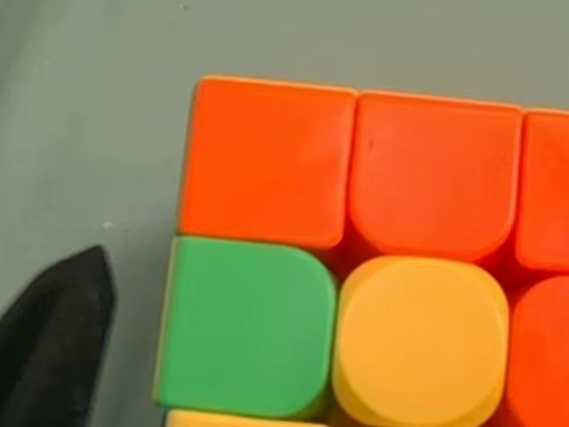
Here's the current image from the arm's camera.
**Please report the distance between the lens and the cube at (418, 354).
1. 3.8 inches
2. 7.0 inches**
1.

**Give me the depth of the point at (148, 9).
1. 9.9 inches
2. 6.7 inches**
2.

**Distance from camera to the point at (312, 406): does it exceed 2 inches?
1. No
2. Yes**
2.

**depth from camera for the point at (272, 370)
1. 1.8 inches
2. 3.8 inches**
2.

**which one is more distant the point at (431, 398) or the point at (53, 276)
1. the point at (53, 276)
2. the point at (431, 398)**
1.

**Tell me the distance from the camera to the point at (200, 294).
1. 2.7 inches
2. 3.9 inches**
2.

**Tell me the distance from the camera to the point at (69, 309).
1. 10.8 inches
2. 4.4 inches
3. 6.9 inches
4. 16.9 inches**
2.

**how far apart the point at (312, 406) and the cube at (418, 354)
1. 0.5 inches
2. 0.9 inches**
1.

